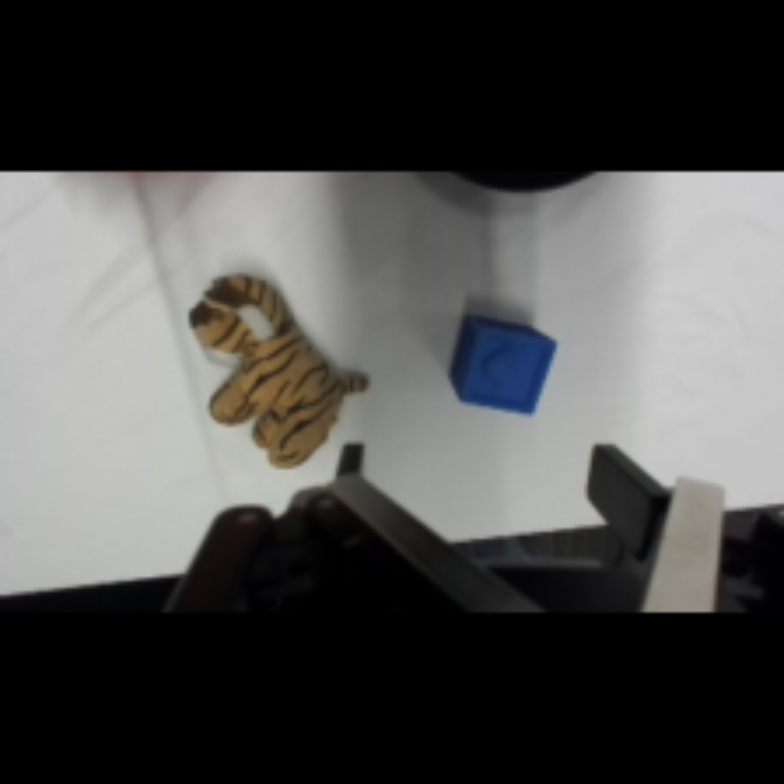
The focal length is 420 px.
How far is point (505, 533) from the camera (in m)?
0.39
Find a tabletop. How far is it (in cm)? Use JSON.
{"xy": [106, 439], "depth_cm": 35.0}
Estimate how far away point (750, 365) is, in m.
0.35
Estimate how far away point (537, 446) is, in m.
0.36
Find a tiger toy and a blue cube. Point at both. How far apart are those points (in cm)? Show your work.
Tiger toy: pixel (271, 376), depth: about 28.5 cm
Blue cube: pixel (502, 362), depth: about 28.6 cm
Gap across the image: about 15.6 cm
Depth gap = 28.6 - 28.5 = 0.1 cm
Distance = sqrt(gap across the image^2 + depth gap^2) = sqrt(15.6^2 + 0.1^2) = 15.6 cm
